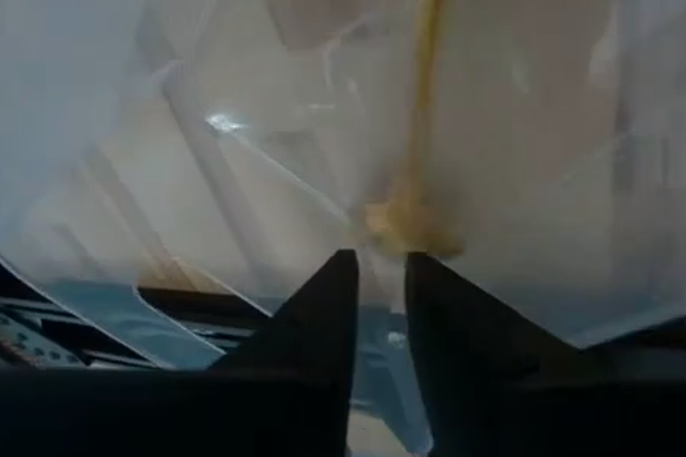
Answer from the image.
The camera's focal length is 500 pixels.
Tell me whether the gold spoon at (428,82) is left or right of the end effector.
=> right
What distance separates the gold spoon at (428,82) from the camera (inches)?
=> 5.7in
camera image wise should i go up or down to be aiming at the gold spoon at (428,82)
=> up
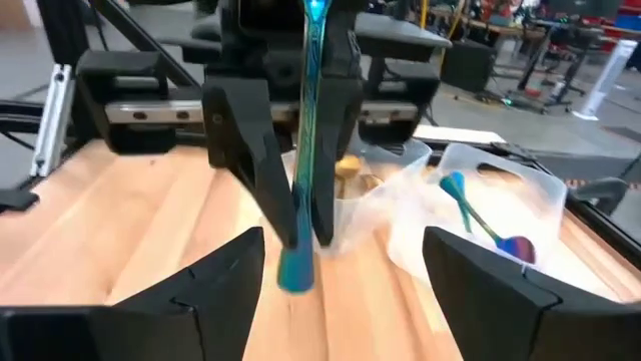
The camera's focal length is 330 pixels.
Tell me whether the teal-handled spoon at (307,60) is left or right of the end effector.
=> left
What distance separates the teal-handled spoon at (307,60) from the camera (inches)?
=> 5.6in
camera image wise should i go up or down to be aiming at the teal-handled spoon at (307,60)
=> up
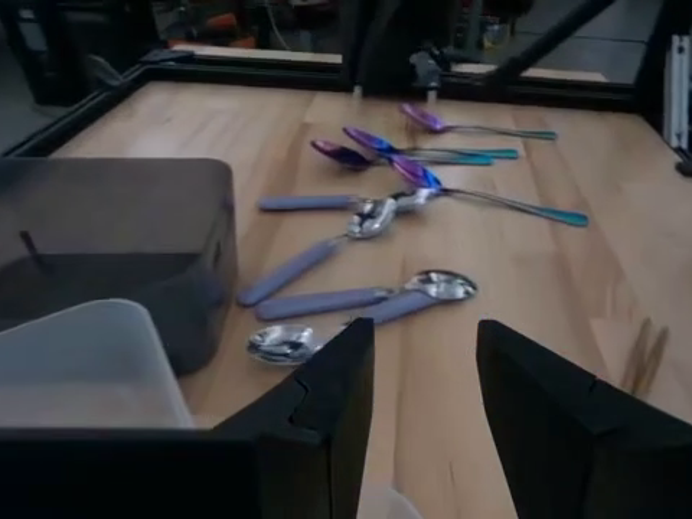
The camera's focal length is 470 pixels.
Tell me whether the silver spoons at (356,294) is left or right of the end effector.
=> left
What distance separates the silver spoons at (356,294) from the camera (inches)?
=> 13.7in
